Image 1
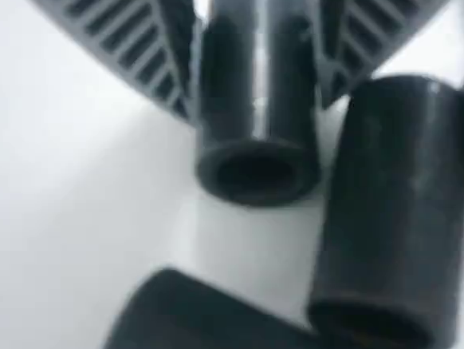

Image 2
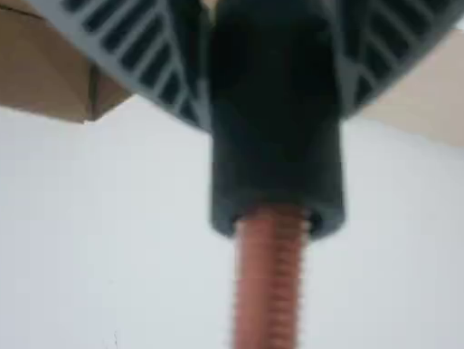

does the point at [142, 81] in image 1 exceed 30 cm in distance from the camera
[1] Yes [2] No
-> [2] No
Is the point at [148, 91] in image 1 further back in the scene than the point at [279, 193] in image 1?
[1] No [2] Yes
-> [1] No
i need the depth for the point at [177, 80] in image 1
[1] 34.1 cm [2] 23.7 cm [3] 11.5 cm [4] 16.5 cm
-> [3] 11.5 cm
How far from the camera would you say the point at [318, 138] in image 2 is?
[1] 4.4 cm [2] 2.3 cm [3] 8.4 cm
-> [3] 8.4 cm
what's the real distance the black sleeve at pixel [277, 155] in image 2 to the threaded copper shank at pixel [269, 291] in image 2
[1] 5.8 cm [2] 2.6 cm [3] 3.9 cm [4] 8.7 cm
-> [2] 2.6 cm
